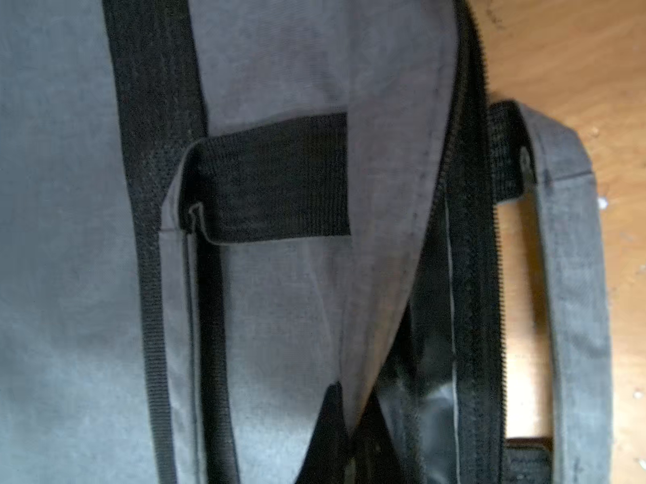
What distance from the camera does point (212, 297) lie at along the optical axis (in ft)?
0.364

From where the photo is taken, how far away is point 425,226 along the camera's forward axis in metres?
0.085

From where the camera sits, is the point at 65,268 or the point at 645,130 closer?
the point at 645,130

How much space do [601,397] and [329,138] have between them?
0.122 m

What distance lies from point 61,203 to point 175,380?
88 millimetres

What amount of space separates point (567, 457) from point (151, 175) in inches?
7.02

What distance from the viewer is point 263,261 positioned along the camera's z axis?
10.6 cm

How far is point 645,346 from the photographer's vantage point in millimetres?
86

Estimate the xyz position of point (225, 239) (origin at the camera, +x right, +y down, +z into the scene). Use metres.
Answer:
(-0.036, -0.001, 0.105)

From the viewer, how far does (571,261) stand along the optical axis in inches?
3.24

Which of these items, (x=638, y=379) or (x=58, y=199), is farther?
(x=58, y=199)

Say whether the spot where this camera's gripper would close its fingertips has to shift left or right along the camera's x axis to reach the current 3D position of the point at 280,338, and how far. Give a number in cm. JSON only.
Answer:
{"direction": "left", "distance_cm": 2.3}

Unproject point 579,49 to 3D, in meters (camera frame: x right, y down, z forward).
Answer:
(0.084, -0.059, 0.083)

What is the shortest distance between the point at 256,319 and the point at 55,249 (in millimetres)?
96

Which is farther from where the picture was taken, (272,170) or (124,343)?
(124,343)

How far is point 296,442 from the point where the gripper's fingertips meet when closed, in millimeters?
37

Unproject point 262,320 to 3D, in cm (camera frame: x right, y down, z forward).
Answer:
(-2.4, 3.0, 11.0)

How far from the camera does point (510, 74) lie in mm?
90

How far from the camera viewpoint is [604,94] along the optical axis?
82mm

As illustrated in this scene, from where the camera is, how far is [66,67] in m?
0.118

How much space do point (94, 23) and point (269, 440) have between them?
0.567ft

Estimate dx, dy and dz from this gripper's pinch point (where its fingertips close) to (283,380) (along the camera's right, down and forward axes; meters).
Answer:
(-0.022, 0.003, 0.017)

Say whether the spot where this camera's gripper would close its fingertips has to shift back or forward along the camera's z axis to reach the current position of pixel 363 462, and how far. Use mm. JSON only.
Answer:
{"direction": "back", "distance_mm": 31}

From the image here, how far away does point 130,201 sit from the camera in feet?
0.374
